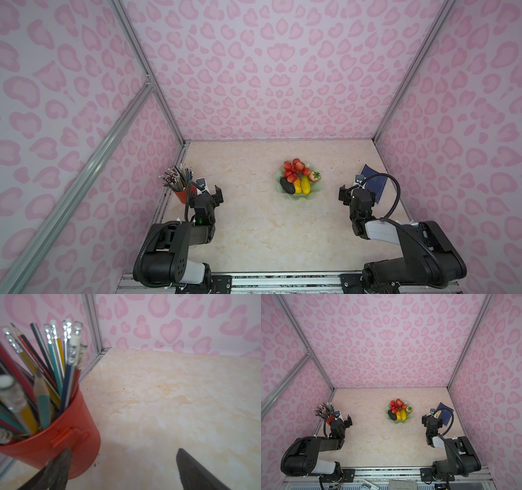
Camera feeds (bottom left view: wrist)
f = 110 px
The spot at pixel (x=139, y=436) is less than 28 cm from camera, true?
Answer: yes
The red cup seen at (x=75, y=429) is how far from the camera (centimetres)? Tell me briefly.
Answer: Along the camera's viewing axis, the red cup seen at (x=75, y=429) is 10.9 cm out.
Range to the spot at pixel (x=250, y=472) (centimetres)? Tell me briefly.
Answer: The distance from the camera to the spot at pixel (x=250, y=472) is 16.1 cm.
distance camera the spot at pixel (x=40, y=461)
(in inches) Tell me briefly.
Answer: The distance from the camera to the spot at pixel (x=40, y=461) is 4.0 in.
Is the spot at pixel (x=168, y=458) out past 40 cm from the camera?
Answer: no
